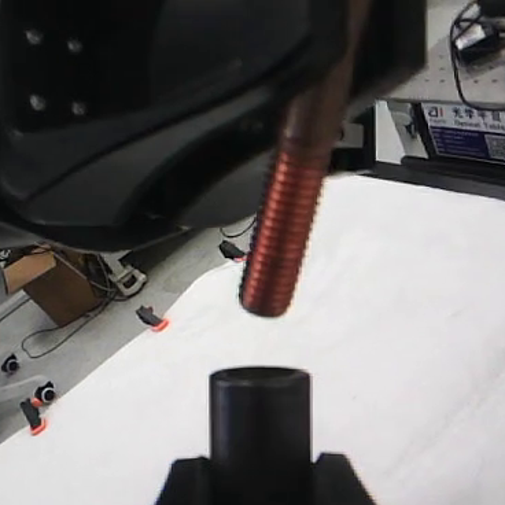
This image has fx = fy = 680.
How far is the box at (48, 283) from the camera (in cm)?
261.1
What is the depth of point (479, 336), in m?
0.481
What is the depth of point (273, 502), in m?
0.106
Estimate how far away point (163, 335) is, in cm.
71.8
